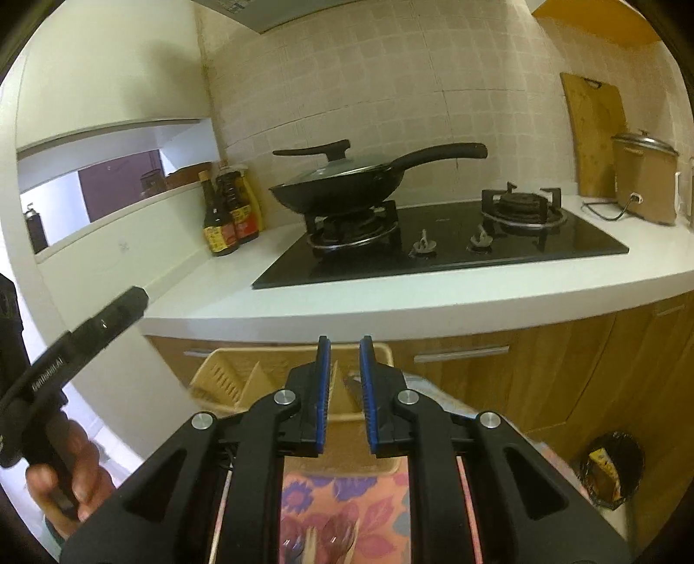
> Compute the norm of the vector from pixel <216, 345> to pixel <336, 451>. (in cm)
36.1
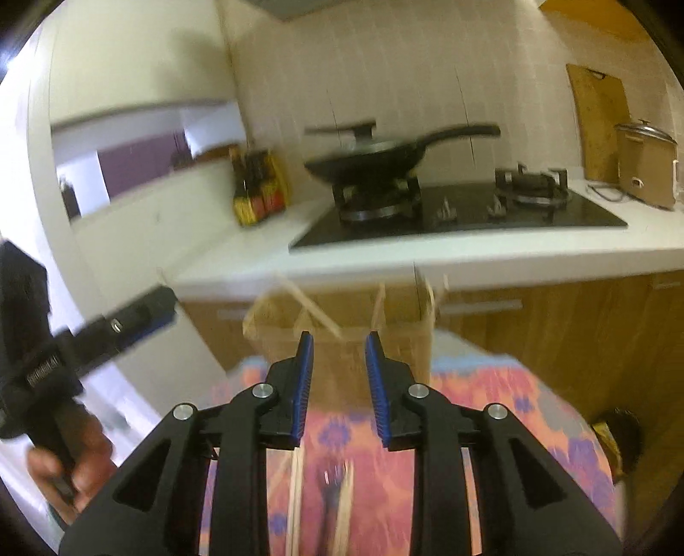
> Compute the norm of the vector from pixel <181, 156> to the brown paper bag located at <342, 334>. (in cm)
94.5
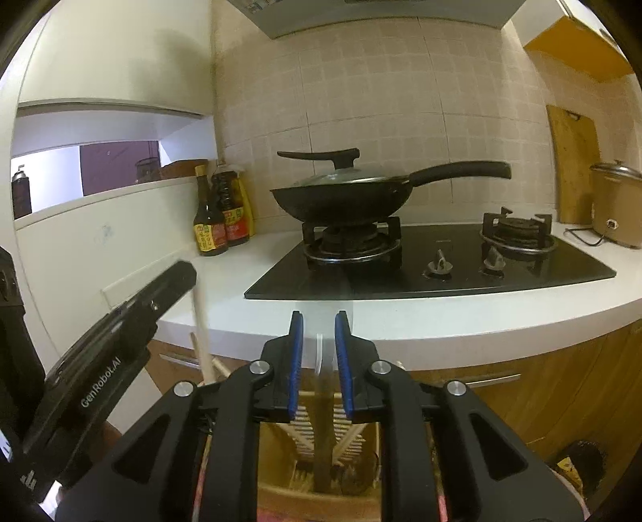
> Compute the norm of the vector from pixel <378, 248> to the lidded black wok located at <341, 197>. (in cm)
14.9
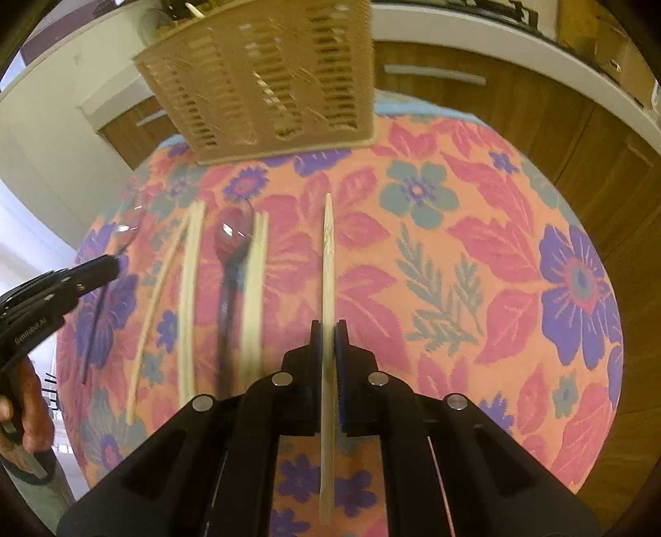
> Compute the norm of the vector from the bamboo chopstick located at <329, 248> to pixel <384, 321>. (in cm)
5.7
